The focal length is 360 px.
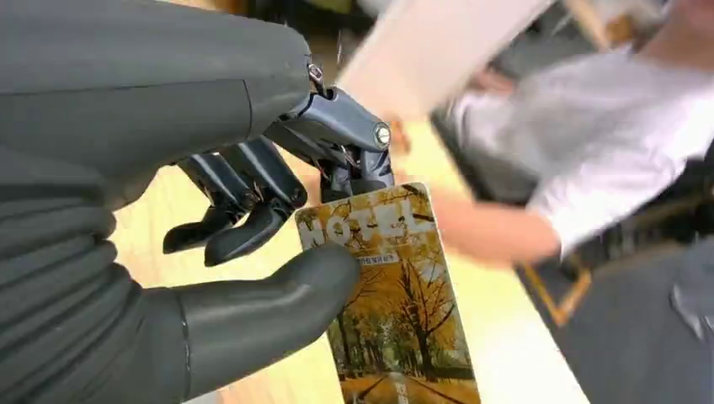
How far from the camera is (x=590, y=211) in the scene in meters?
0.49
